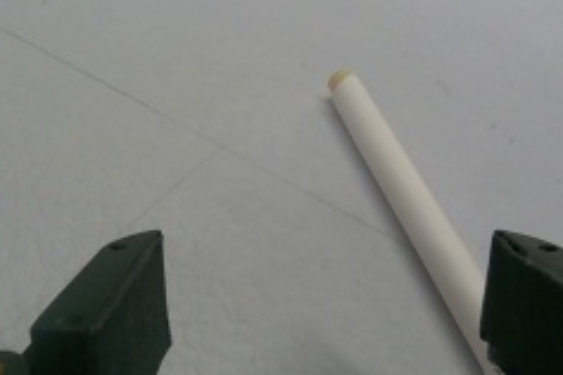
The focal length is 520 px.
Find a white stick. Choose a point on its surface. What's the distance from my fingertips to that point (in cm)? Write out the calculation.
Where the fingertips would meet: at (320, 266), depth ~ 11.2 cm
White stick: at (424, 231), depth ~ 15.3 cm
Forward = object depth - fingertip depth = 15.3 - 11.2 = 4.1 cm
Right of the fingertips ~ 3.4 cm
Down from the fingertips ~ -0.8 cm
Straight-line distance = sqrt(forward**2 + right**2 + down**2) = sqrt(4.1**2 + 3.4**2 + (-0.8)**2) = 5.4 cm
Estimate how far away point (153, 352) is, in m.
0.091
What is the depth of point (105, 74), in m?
0.203
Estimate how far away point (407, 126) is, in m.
0.194
